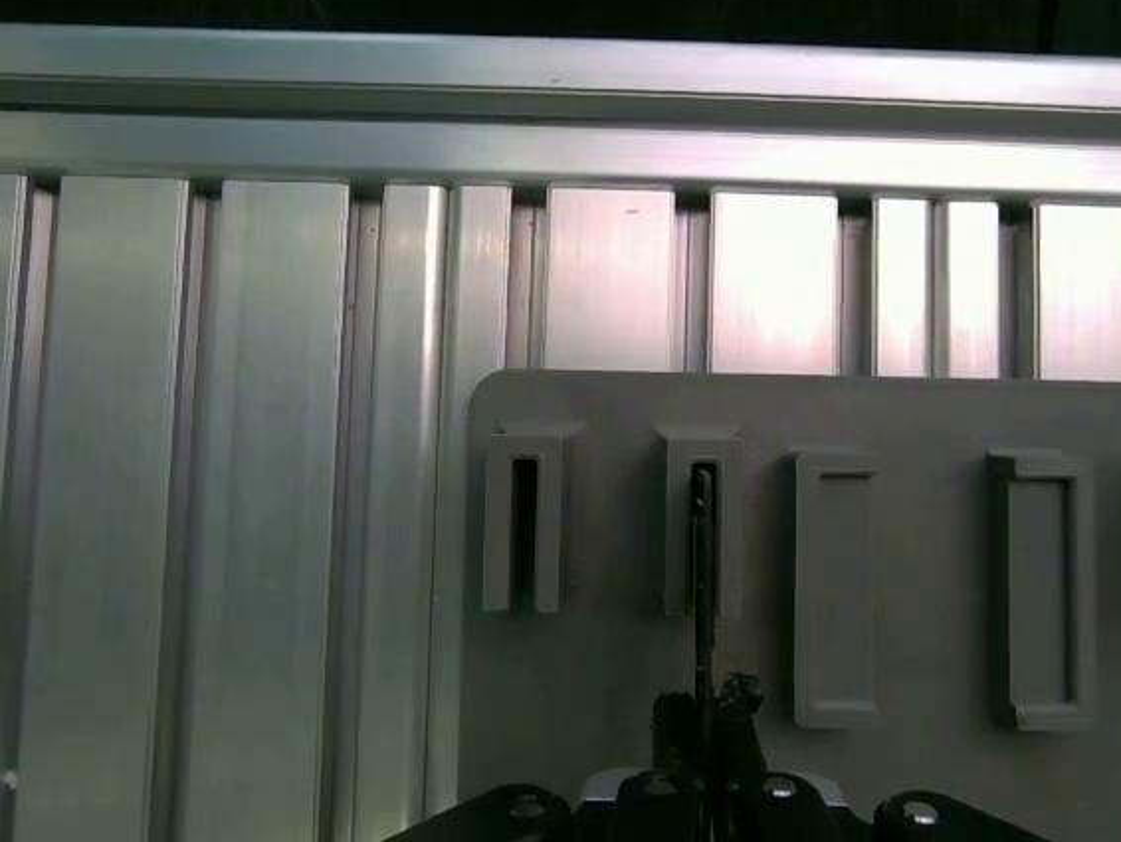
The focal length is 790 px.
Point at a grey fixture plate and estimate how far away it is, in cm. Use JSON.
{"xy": [957, 573], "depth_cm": 18.0}
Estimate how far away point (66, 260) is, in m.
0.187
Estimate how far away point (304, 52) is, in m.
0.189
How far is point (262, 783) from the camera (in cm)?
18.1
